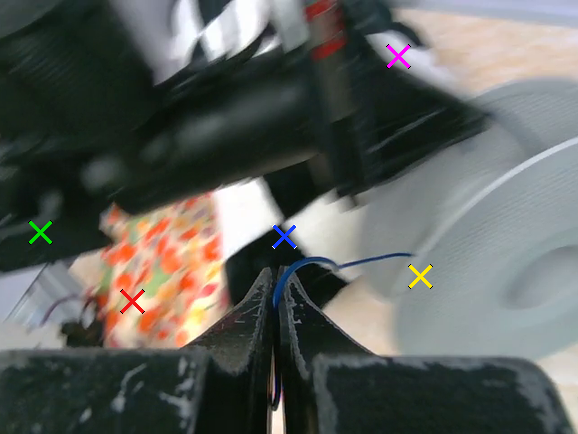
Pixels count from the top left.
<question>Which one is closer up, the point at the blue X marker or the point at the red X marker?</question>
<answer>the point at the blue X marker</answer>
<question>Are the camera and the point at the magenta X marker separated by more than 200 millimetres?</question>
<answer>yep</answer>
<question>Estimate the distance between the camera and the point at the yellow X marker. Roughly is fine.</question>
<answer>195 millimetres</answer>
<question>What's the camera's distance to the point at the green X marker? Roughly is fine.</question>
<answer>178 millimetres</answer>
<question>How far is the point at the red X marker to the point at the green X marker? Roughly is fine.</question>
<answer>400 millimetres</answer>
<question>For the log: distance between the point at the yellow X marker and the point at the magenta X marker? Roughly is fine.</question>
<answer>313 millimetres</answer>
